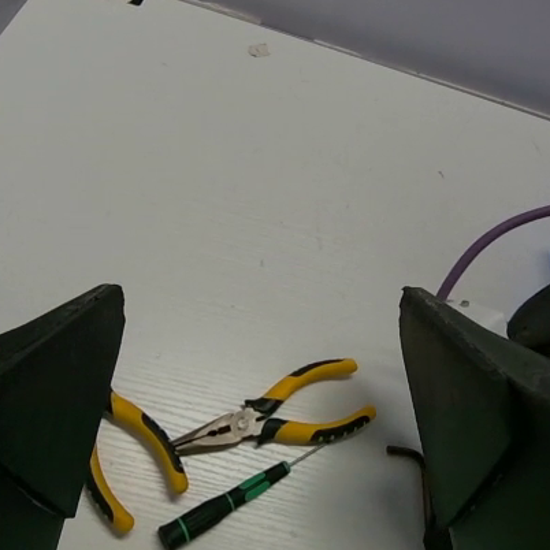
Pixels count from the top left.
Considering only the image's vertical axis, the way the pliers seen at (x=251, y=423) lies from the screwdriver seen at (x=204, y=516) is up.
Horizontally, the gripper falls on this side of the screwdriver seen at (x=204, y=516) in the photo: right
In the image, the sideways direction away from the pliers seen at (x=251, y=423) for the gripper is right.
